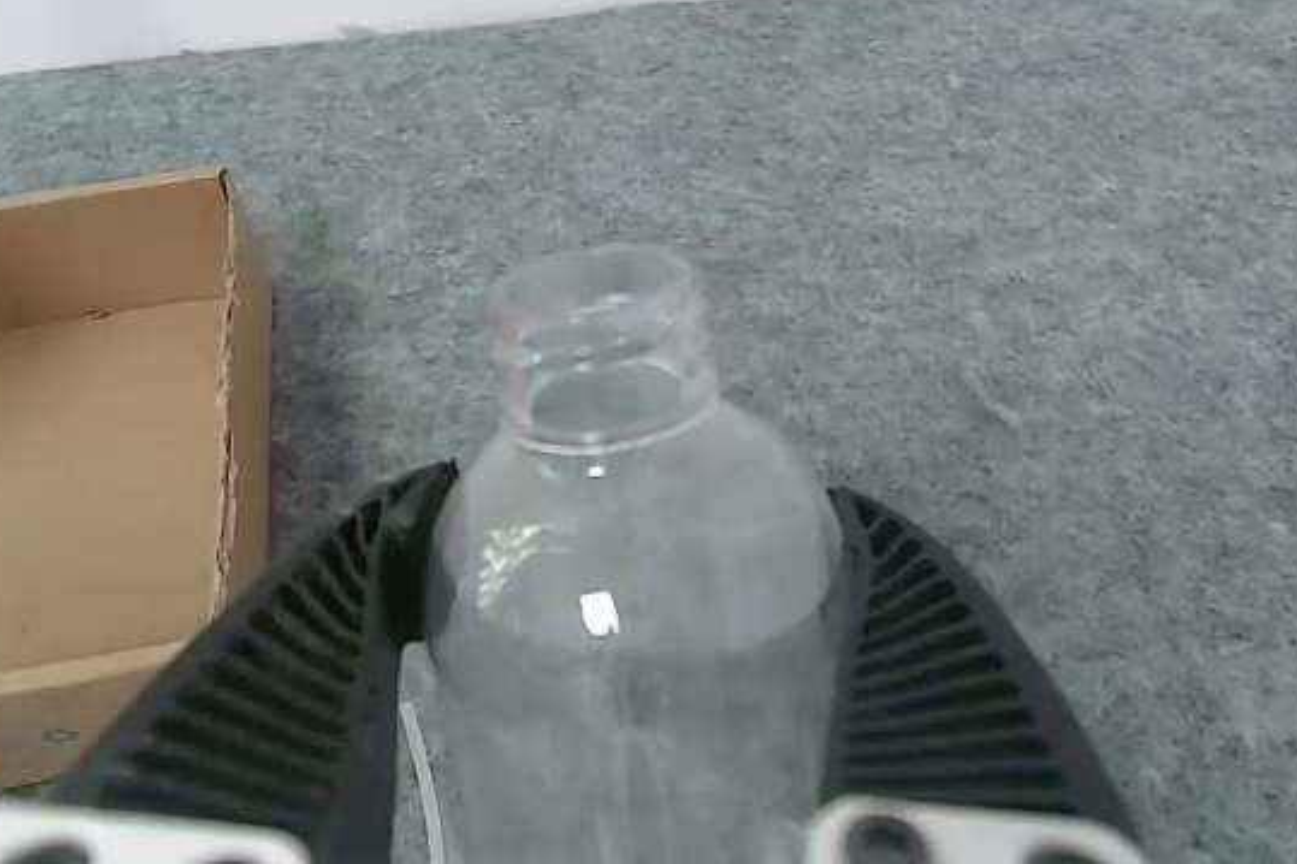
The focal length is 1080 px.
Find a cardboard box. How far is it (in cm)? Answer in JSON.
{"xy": [95, 465], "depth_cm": 32.6}
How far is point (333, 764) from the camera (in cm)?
8.6
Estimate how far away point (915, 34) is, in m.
0.459
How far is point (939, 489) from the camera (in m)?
0.316
